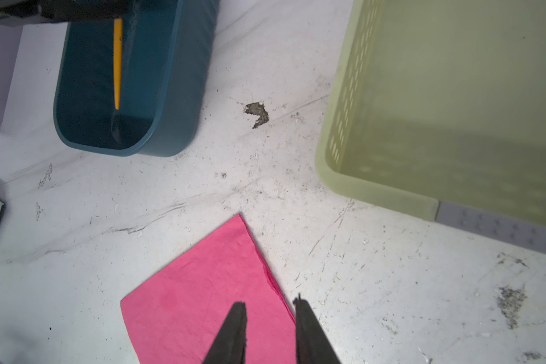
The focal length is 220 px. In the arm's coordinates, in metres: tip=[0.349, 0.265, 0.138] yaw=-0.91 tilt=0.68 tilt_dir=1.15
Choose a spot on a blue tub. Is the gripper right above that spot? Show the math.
Blue tub: pixel (152, 76)
Going straight down, the gripper lands at: (310, 260)
Gap right in the image ≈ -0.200 m
Gap up in the image ≈ 0.211 m
Image right, in the arm's axes = (cos(yaw), sin(yaw)) = (cos(-0.91), sin(-0.91)) = (0.614, -0.790)
Image up, in the arm's axes = (-sin(yaw), cos(yaw)) = (0.790, 0.614)
Move = gap right × image right + gap up × image up = -0.200 × (0.614, -0.790) + 0.211 × (0.790, 0.614) = (0.044, 0.288) m
Target = tip + move = (0.349, 0.265) + (0.044, 0.288) = (0.393, 0.553) m
Distance to move = √(0.044² + 0.288²) = 0.291 m
Lined up (within 0.02 m)? 0.291 ≥ 0.02, so no
